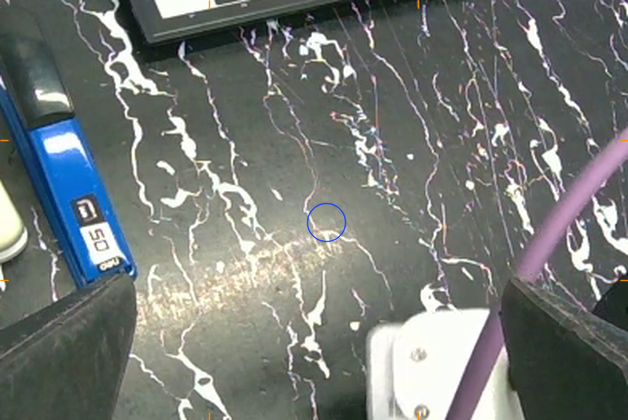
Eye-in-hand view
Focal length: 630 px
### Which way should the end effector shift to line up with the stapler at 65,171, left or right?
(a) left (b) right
a

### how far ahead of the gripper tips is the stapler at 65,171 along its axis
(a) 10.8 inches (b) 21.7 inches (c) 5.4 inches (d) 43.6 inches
c

